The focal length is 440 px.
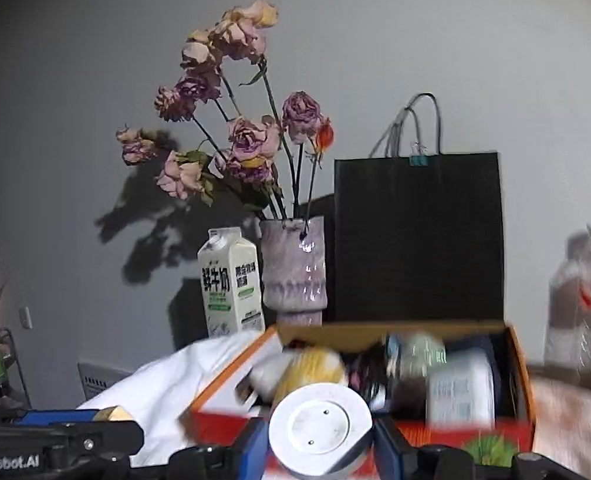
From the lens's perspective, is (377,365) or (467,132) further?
(467,132)

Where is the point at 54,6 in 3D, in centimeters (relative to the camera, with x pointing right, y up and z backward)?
(-79.0, 81.4, -113.9)

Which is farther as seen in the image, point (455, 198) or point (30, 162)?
point (30, 162)

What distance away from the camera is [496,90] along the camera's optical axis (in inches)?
22.99

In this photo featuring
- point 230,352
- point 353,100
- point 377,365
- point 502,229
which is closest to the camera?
point 377,365

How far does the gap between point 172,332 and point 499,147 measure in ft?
2.61

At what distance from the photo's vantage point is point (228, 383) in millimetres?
457

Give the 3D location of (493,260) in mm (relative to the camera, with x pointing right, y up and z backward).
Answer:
(250, -19, -515)

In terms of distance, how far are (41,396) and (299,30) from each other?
156.6 cm

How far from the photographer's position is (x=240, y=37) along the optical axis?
467 mm

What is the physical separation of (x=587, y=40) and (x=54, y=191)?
1.35 meters

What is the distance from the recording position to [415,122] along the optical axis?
25.69 inches

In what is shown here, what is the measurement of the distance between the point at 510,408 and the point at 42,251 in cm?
138.5

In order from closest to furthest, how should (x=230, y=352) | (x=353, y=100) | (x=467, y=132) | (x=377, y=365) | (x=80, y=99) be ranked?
(x=377, y=365), (x=230, y=352), (x=467, y=132), (x=353, y=100), (x=80, y=99)

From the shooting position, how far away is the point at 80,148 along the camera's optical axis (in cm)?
109.9

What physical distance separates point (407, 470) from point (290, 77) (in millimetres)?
747

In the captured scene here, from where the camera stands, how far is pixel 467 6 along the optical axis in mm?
585

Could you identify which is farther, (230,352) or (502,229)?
(230,352)

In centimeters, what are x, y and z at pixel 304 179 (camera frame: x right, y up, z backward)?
(1.5, 10.4, -74.3)

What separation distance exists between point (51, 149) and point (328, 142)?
3.395 ft

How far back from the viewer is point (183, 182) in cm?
62.3

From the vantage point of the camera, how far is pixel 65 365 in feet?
4.24

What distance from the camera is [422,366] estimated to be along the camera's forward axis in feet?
1.40
